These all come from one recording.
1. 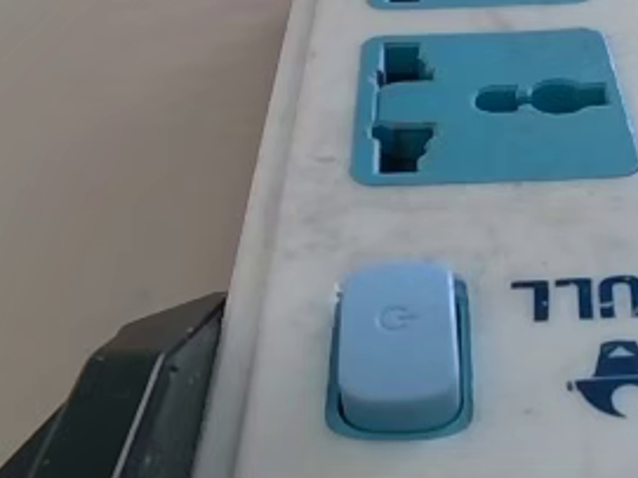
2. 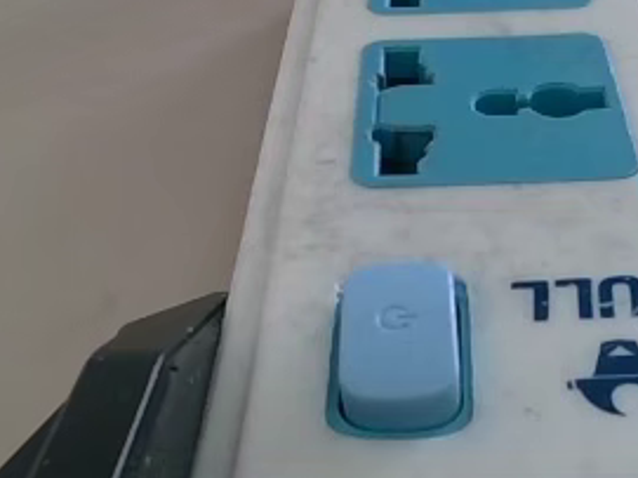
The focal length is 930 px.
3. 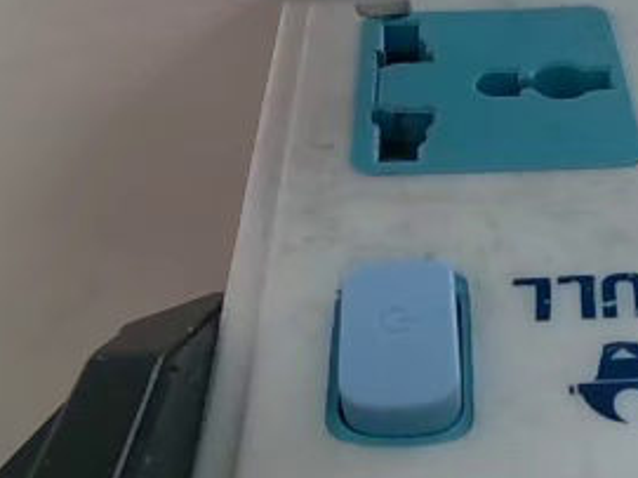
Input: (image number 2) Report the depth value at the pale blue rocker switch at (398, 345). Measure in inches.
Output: 3.3
